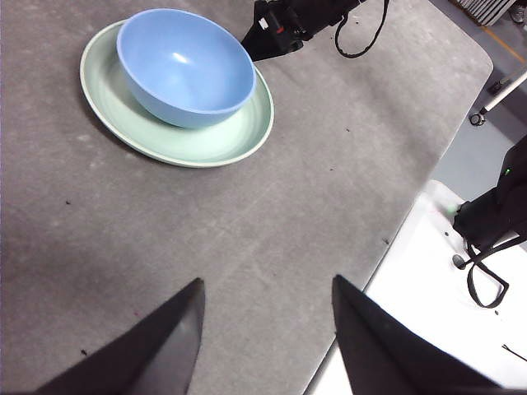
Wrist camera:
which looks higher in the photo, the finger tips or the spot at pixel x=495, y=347 the finger tips
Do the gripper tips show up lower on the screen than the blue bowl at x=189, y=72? yes
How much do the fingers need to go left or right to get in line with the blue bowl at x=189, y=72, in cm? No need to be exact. left: 9 centimeters
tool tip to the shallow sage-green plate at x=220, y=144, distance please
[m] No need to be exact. 0.30 meters
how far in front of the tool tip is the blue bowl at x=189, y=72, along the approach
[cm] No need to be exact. 35 centimeters
